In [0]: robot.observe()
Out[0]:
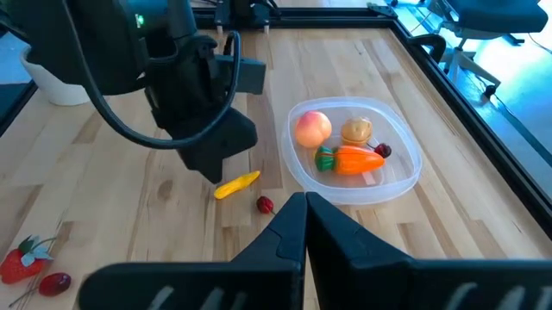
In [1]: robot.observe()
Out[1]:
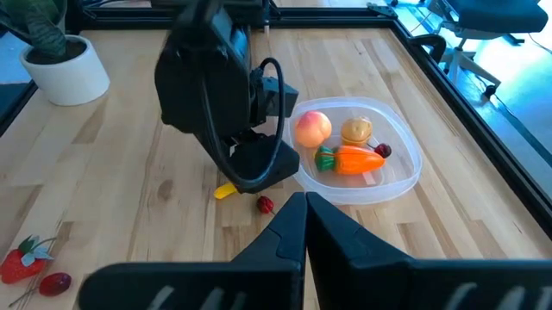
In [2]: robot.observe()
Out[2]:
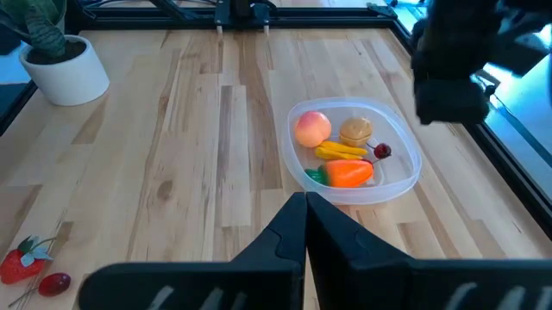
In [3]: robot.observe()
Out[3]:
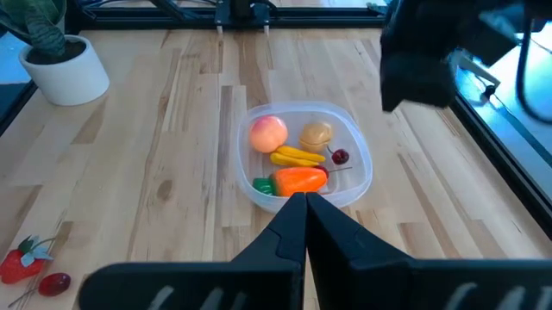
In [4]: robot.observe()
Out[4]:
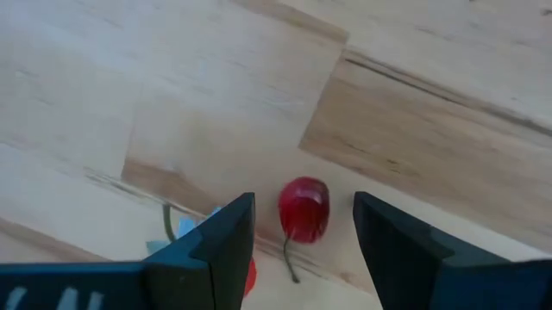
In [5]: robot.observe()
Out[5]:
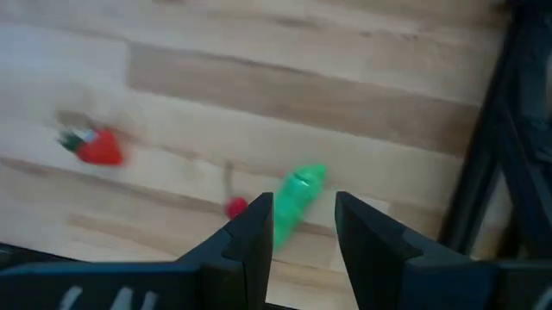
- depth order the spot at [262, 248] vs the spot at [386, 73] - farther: the spot at [386, 73]
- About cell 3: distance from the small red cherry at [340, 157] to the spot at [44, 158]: 413 millimetres
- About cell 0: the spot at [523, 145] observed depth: 1915 millimetres
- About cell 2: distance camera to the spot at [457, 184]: 373 millimetres
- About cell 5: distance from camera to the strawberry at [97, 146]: 238 millimetres
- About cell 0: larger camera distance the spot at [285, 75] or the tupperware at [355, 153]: the spot at [285, 75]
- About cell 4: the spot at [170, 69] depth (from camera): 93 millimetres
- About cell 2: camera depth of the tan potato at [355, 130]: 401 millimetres
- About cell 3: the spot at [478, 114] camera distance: 468 millimetres
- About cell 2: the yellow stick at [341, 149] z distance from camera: 395 millimetres
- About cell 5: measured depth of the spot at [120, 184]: 267 millimetres
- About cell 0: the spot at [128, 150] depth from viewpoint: 396 millimetres
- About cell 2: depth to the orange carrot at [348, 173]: 363 millimetres
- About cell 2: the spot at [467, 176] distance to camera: 383 millimetres
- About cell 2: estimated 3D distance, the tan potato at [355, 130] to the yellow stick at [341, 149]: 36 millimetres
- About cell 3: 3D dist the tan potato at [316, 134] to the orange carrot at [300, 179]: 83 millimetres
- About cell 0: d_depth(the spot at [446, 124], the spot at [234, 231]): 143 millimetres
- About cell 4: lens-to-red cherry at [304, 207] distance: 96 millimetres
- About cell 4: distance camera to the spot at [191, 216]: 113 millimetres
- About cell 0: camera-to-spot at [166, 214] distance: 333 millimetres
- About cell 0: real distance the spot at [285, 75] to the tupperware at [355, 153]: 246 millimetres
